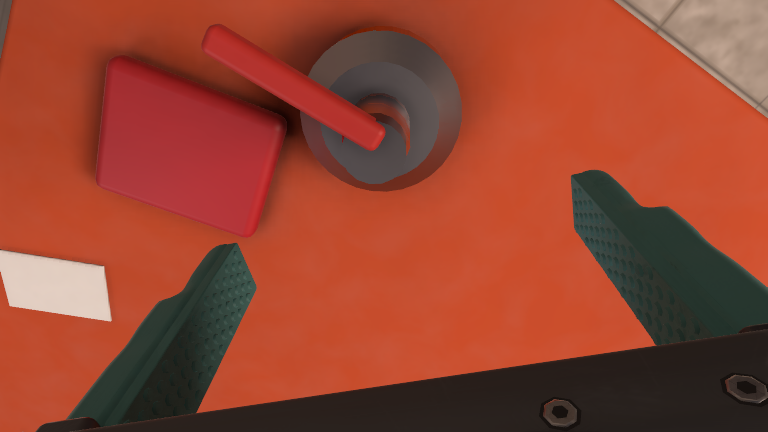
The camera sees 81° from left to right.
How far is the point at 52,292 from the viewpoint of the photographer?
1.292 feet

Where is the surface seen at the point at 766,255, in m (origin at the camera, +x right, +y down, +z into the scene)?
(0.296, 0.031, 0.351)

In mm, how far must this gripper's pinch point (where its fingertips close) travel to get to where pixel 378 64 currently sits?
135

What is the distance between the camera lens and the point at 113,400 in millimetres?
96

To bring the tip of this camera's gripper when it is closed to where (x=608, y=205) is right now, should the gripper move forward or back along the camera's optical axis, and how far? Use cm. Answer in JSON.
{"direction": "back", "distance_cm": 3.4}

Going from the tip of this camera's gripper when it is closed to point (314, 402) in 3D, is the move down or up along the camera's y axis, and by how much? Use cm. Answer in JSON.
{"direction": "down", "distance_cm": 2.0}

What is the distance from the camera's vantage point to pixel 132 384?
10.1 centimetres

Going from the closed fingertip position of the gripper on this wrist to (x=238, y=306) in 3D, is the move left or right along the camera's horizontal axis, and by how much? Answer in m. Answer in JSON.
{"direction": "left", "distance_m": 0.053}

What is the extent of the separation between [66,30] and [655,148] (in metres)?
0.406

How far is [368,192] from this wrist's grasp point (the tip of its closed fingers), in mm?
191

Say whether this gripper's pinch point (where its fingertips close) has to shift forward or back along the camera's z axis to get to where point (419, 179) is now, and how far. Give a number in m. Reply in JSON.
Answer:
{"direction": "forward", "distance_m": 0.142}

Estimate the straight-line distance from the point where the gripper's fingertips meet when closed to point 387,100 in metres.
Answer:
0.116

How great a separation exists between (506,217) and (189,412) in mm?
277

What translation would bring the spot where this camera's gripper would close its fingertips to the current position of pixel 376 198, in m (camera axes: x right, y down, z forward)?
(-0.012, -0.020, 0.191)

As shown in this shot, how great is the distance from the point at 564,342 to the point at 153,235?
1.177 feet

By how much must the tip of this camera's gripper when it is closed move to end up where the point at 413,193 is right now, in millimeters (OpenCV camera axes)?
(16, -23, 188)

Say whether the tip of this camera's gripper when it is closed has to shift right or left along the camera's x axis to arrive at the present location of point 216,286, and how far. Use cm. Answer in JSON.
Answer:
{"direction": "left", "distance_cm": 5.6}

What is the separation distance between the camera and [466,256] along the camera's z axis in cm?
36.3

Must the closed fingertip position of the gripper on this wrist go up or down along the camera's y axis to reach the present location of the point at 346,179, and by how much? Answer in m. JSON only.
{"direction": "up", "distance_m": 0.030}

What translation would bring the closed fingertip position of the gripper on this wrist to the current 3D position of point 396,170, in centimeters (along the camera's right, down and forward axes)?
(0.0, -2.9, 6.9)
